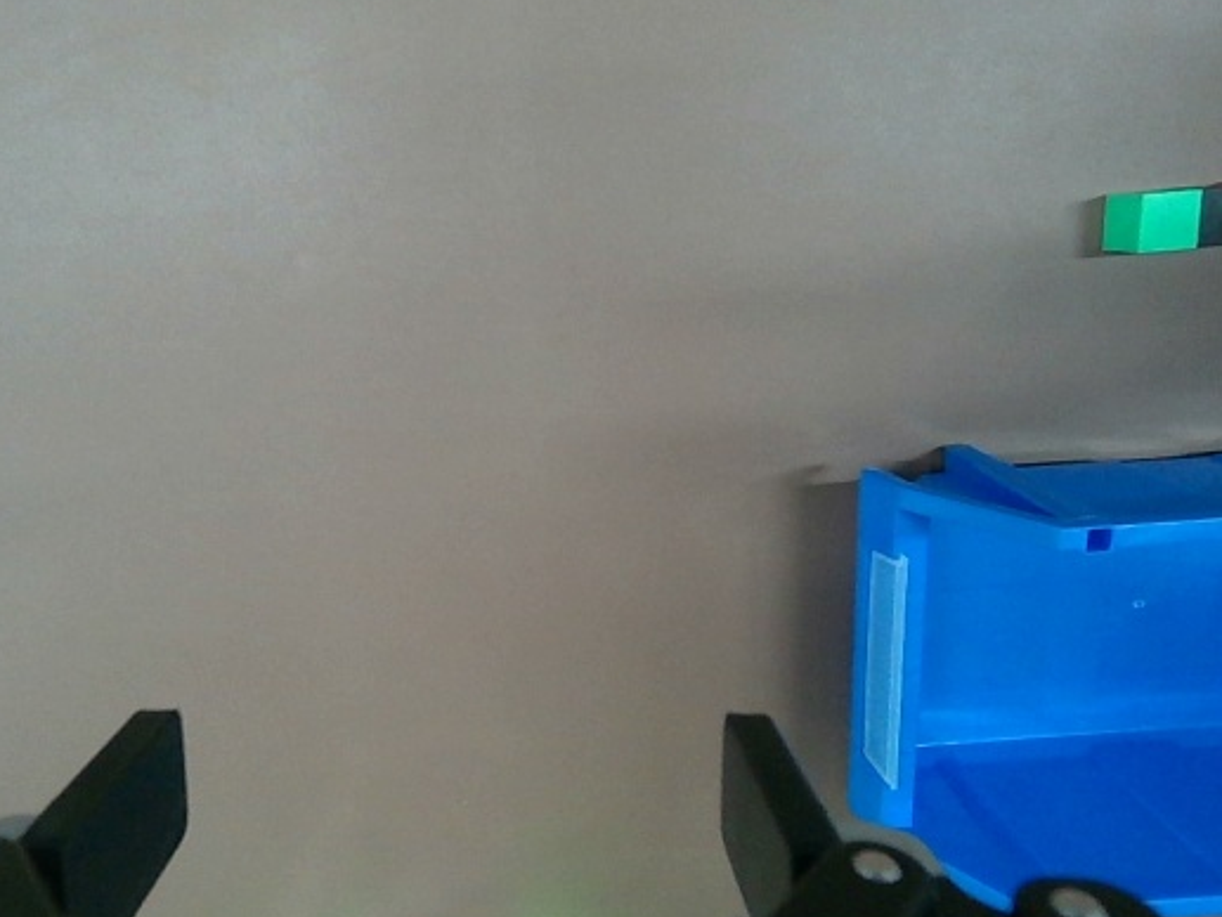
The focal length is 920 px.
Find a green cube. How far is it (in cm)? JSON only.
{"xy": [1145, 220], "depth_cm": 54.1}
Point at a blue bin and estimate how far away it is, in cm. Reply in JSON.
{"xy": [1060, 651], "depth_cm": 63.1}
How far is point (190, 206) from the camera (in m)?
0.56
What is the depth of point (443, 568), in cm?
61.5
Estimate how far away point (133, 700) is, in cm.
63.6
